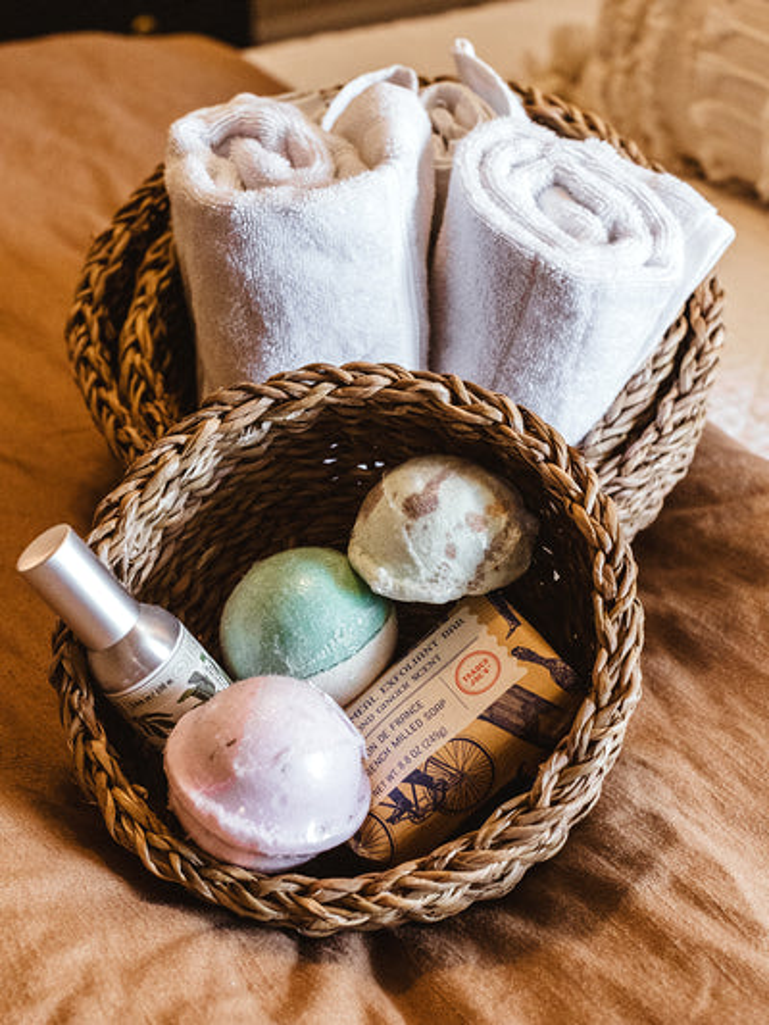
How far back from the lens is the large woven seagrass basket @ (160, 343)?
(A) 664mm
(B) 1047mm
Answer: A
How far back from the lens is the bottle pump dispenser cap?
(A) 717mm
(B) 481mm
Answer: B
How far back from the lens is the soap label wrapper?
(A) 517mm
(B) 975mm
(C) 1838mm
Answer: A
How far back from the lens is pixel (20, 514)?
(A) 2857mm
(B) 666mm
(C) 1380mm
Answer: B
